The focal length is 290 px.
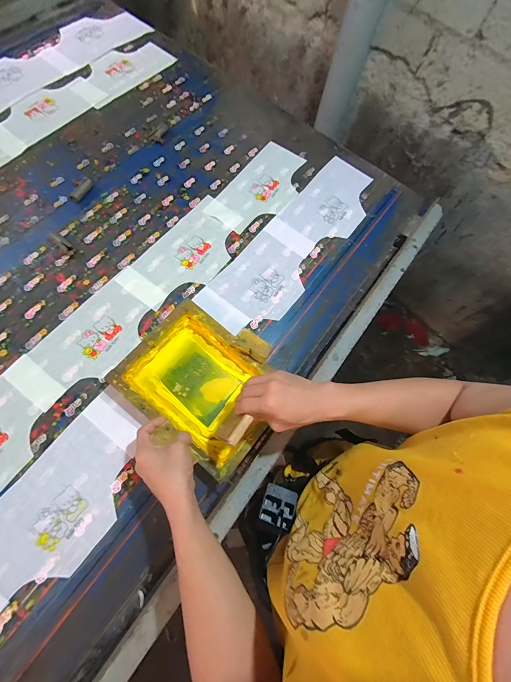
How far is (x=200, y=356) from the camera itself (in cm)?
55.9

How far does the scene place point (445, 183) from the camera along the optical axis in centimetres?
105.8

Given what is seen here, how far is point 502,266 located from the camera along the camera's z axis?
1.119 metres

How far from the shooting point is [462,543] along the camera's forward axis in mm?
208

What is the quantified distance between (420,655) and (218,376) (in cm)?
43.0

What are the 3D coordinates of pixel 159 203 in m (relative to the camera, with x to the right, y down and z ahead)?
(-0.228, -0.325, 0.681)

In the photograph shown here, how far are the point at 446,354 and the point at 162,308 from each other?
162.9 centimetres

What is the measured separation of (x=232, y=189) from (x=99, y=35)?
2.268 feet

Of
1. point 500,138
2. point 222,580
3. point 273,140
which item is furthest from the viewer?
point 500,138

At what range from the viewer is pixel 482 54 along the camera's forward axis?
81.5 centimetres

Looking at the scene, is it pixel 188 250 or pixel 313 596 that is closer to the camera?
pixel 313 596

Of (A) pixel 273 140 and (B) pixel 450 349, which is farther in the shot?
(B) pixel 450 349

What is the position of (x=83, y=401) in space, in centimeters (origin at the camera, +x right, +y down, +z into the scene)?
(-31.0, 10.9, 51.8)

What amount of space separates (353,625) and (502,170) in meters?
1.265

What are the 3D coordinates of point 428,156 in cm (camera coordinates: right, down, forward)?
(62.4, -66.4, 103.7)

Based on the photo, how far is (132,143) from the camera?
0.729 meters

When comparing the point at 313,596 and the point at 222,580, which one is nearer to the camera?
the point at 313,596

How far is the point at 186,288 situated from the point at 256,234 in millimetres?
211

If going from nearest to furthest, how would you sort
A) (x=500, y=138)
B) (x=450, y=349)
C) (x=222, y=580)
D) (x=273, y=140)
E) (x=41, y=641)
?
(x=222, y=580), (x=41, y=641), (x=273, y=140), (x=500, y=138), (x=450, y=349)

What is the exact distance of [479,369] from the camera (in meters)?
1.549

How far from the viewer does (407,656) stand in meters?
0.181

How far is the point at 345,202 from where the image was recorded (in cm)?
71.0

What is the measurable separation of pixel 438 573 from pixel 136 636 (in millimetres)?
459
